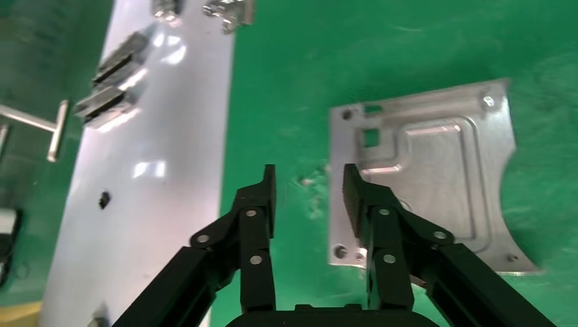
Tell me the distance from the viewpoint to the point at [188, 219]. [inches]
14.1 in
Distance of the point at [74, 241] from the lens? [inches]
17.8 in
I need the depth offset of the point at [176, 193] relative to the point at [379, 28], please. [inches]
5.0 in
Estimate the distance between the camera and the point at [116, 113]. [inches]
19.0 in
